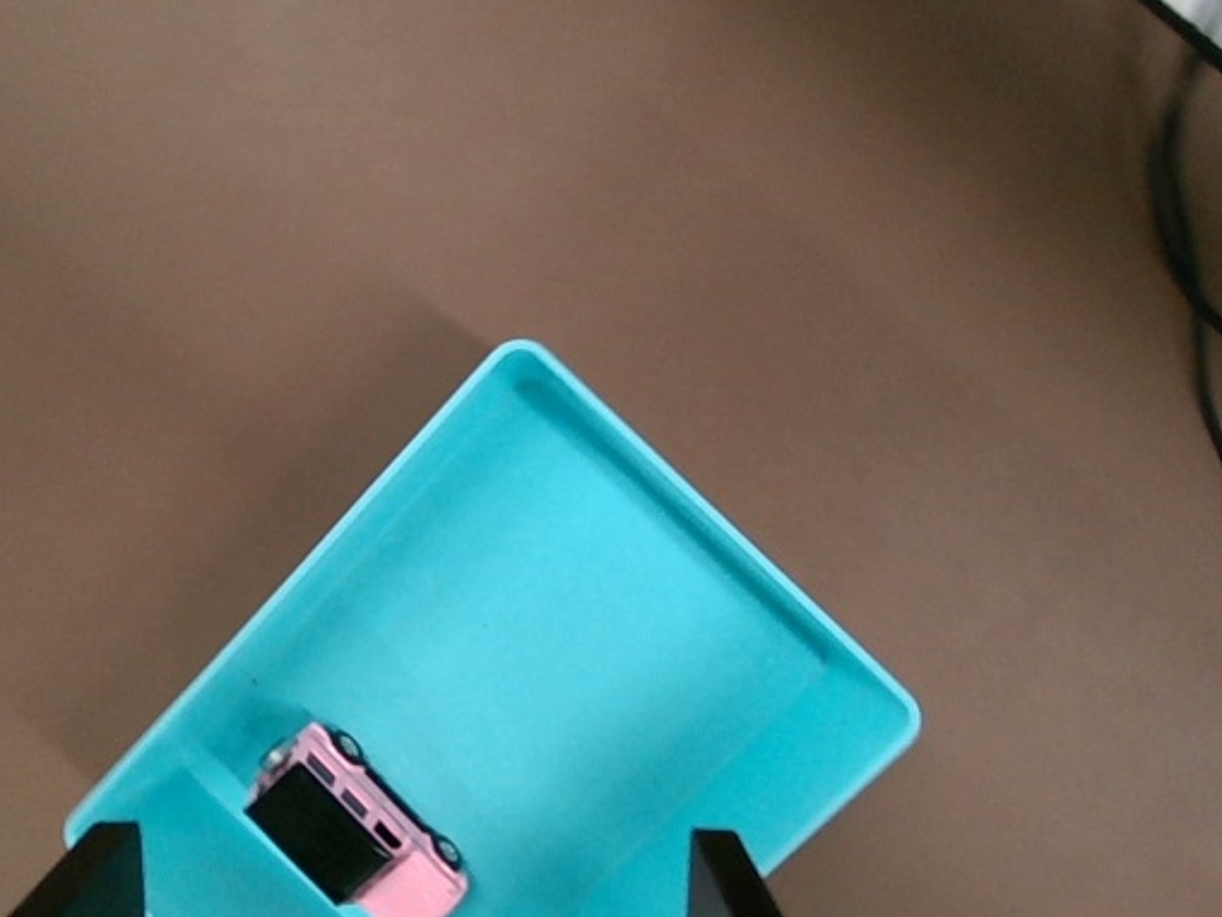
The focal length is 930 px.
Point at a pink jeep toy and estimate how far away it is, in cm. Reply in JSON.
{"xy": [337, 819], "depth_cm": 46.9}
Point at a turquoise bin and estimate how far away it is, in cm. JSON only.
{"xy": [566, 660], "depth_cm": 50.1}
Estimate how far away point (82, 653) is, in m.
0.529
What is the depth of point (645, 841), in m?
0.503
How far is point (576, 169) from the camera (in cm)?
47.5
